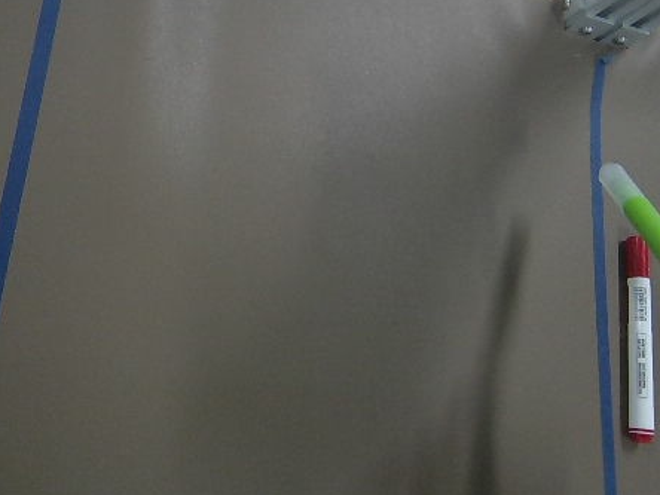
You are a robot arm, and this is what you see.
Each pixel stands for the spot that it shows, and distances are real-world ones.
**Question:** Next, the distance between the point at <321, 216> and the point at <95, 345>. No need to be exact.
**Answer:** 16 cm

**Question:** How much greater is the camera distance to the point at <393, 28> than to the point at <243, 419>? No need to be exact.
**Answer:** 9 cm

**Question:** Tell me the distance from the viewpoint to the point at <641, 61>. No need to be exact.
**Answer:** 57 cm

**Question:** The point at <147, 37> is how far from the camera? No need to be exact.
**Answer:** 42 cm

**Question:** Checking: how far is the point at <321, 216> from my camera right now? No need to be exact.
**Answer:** 44 cm

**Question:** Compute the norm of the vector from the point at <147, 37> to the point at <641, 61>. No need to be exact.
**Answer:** 39 cm

